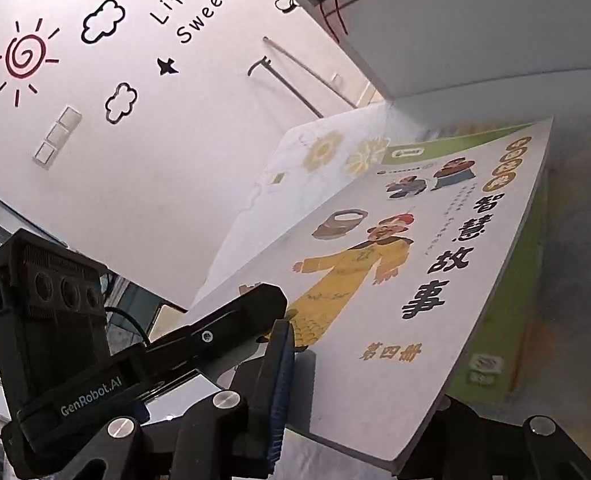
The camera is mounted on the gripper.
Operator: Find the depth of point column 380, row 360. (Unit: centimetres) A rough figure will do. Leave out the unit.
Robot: 9
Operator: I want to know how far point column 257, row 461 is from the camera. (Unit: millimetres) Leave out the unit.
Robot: 66
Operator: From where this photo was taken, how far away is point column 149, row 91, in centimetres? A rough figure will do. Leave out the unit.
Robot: 130
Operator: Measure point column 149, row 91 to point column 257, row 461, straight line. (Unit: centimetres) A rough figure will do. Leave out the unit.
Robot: 153
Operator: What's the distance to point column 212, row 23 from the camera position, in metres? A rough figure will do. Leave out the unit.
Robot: 1.42
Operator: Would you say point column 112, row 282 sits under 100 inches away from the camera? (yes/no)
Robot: Yes.
